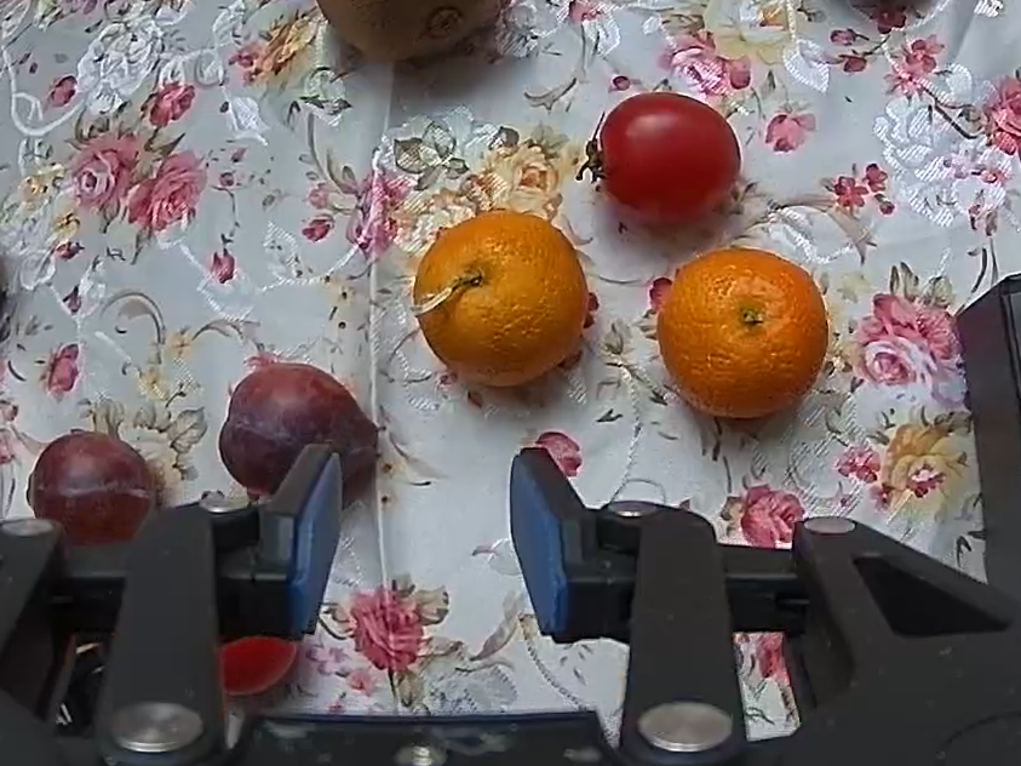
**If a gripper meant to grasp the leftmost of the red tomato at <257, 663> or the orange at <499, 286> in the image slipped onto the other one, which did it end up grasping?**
the orange

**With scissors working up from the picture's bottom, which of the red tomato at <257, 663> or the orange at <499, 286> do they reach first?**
the red tomato

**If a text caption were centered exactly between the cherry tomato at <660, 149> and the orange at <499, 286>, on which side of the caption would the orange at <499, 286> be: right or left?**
left

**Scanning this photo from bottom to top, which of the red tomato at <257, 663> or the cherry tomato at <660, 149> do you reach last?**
the cherry tomato

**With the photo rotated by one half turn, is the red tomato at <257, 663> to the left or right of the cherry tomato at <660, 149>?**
right

